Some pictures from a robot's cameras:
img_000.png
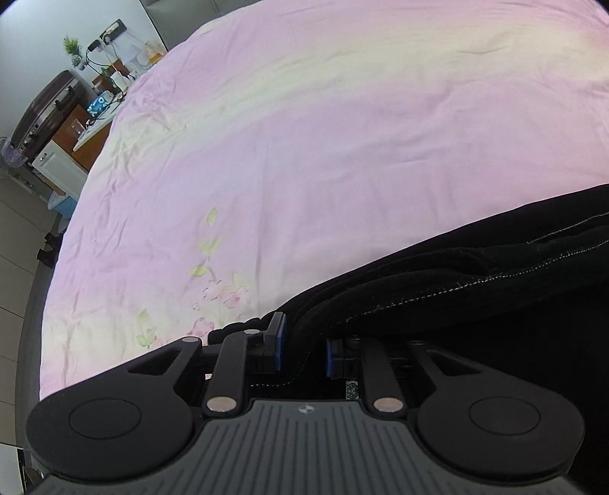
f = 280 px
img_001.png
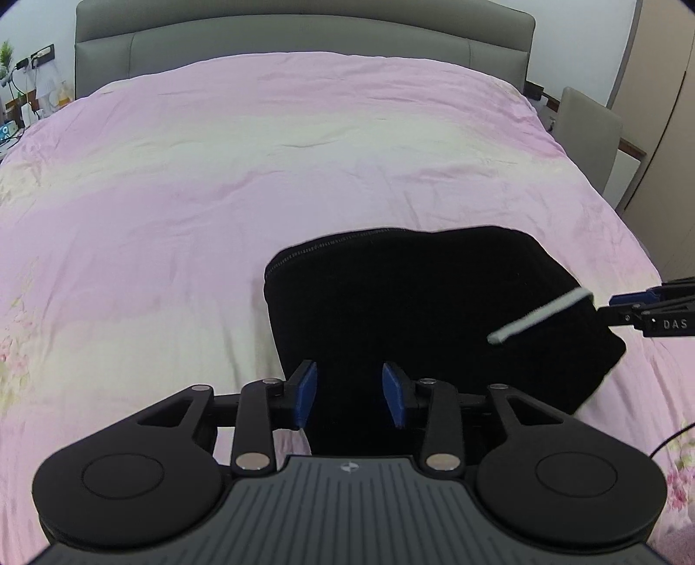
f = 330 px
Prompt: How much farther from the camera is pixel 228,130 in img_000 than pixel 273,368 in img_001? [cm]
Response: 13.5 cm

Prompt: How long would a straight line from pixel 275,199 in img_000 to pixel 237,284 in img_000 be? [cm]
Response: 10.1 cm

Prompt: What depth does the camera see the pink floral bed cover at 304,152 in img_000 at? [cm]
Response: 32.8 cm

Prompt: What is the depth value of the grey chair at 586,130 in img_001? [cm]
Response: 88.9 cm

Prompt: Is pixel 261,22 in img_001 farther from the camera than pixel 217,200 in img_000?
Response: yes

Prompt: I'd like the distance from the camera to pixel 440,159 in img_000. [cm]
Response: 26.6 cm

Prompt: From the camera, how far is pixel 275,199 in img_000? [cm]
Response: 30.9 cm

